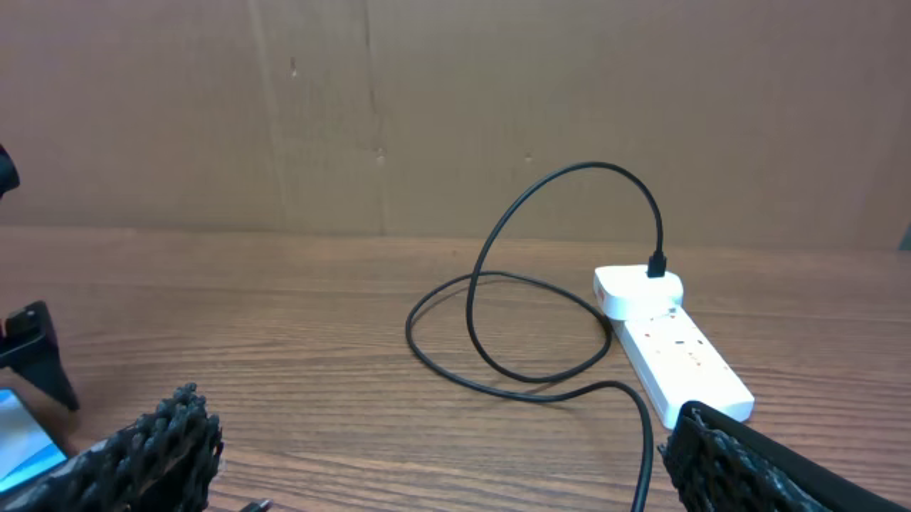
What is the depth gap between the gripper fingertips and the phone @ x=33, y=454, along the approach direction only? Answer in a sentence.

The approach-axis offset between the TCP and the phone @ x=33, y=454 is 0.14 meters.

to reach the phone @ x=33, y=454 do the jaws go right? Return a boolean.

false

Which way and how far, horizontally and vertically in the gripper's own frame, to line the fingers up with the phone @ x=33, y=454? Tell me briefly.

Go 0.27 meters left and 0.17 meters down.

